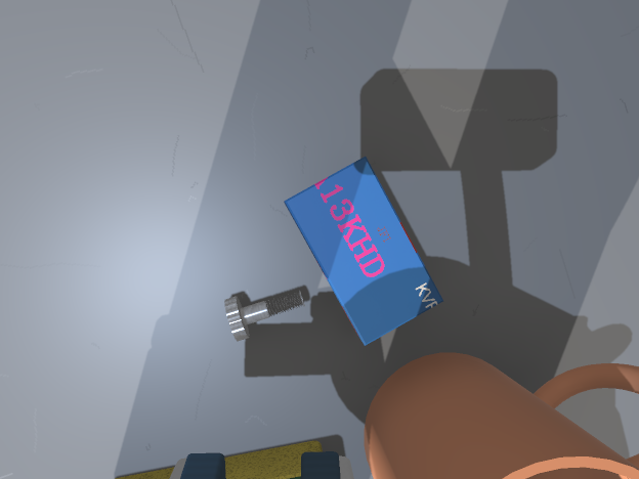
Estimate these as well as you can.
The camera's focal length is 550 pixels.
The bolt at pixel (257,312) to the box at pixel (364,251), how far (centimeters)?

5.4 centimetres

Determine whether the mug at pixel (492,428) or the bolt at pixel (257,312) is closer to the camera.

The mug

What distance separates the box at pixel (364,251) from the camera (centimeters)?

23.1 centimetres

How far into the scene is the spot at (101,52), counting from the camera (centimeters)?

24.3 centimetres

